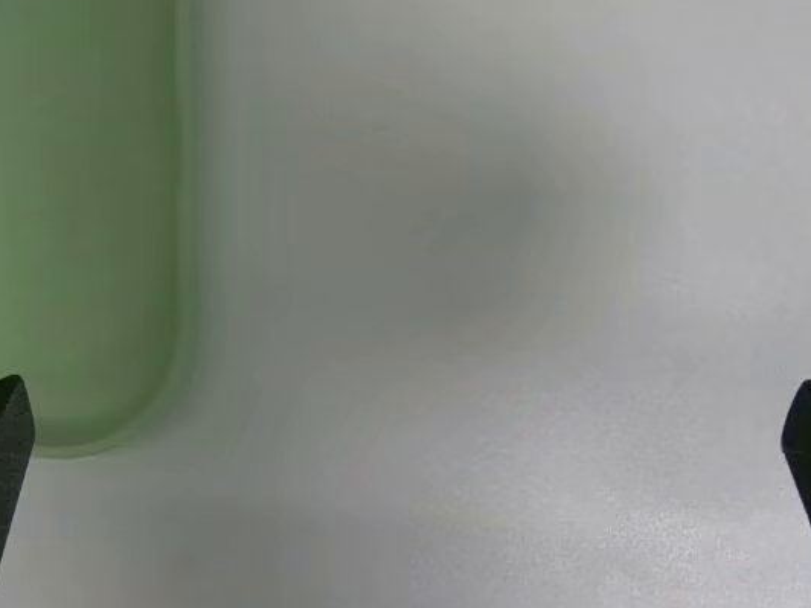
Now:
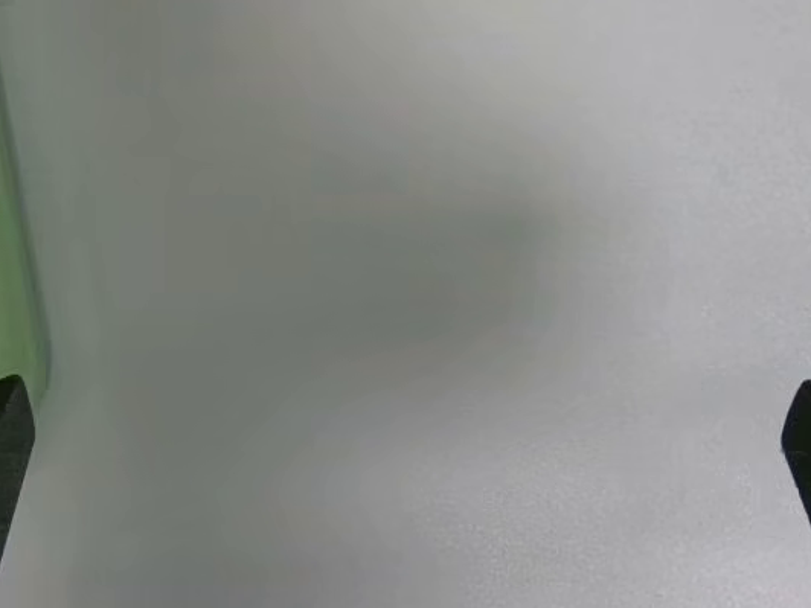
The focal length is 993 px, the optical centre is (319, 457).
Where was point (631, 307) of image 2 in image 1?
[790, 375]
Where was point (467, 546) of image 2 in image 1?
[580, 582]
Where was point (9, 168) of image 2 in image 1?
[187, 134]
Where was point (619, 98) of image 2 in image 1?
out of view
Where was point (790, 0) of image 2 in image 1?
out of view
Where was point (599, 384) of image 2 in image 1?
[743, 445]
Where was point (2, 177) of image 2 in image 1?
[178, 142]
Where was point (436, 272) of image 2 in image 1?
[604, 309]
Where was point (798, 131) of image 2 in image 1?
out of view
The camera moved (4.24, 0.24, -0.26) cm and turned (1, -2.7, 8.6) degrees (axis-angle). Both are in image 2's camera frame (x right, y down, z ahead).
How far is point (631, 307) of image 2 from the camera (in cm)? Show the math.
Match in image 1: (790, 375)
Lens distortion: small
With the camera's turn undone = (790, 375) rotated by (-1, 2.7, -8.6) degrees = (831, 316)
Parallax in x = 831 - 631 = 200 px
Pixels from centre = 831 - 319 = 512 px
Depth = (focal length · move right - pixels from centre · move ahead) / parallax = (993 · 4.24 - 512 · (-0.26)) / 200 = (4210.32 - (-133.12)) / 200 = 4343.44 / 200 = 21.7 cm
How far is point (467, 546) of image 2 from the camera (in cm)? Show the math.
Match in image 1: (580, 582)
Lens distortion: small
With the camera's turn undone = (580, 582) rotated by (-1, 2.7, -8.6) degrees = (649, 557)
Parallax in x = 649 - 467 = 182 px
Pixels from centre = 649 - 319 = 330 px
Depth = (focal length · move right - pixels from centre · move ahead) / parallax = (993 · 4.24 - 330 · (-0.26)) / 182 = (4210.32 - (-85.8)) / 182 = 4296.12 / 182 = 23.6 cm
